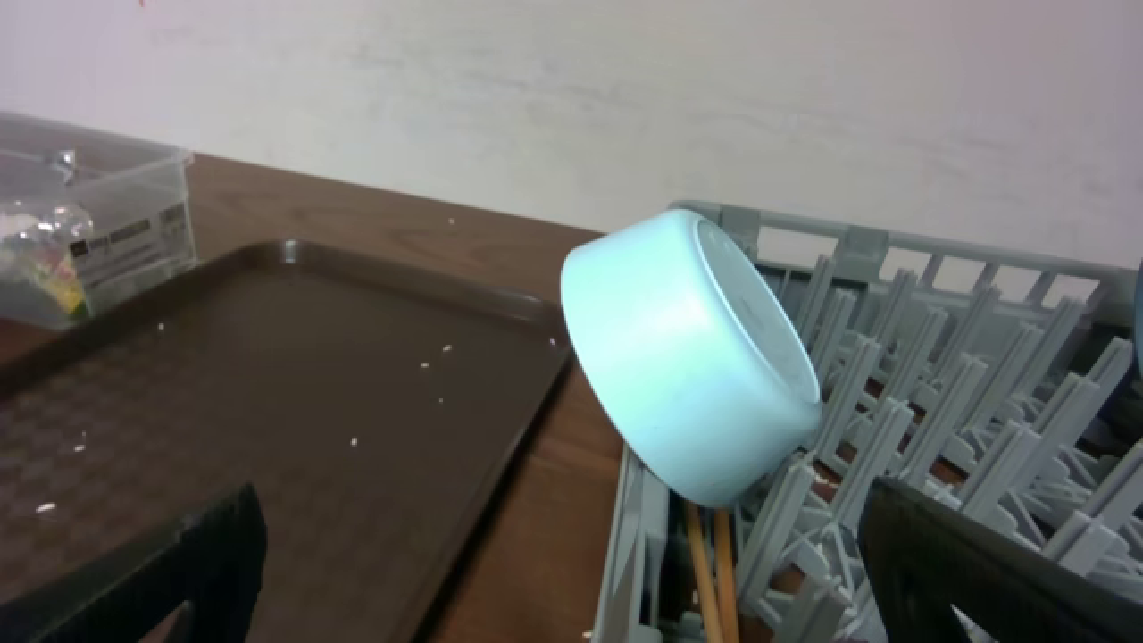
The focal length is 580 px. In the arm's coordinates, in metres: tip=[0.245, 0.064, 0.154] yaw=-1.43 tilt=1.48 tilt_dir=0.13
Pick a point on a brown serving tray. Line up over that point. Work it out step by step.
Brown serving tray: pixel (334, 375)
Going straight down, the gripper lands: below the image
Offset right in the image ≈ -0.139 m
Offset up in the image ≈ 0.243 m
Image right, in the arm's axes = (cos(yaw), sin(yaw)) = (cos(-1.43), sin(-1.43)) = (0.140, -0.990)
Image up, in the arm's axes = (-sin(yaw), cos(yaw)) = (0.990, 0.140)
Move = offset right × image right + offset up × image up = -0.139 × (0.140, -0.990) + 0.243 × (0.990, 0.140) = (0.221, 0.172) m
Goal = tip + move = (0.245, 0.064) + (0.221, 0.172) = (0.466, 0.236) m
Distance to move = √(0.221² + 0.172²) = 0.280 m
Lined up before the move (within 0.02 m)? 0.280 ≥ 0.02, so no
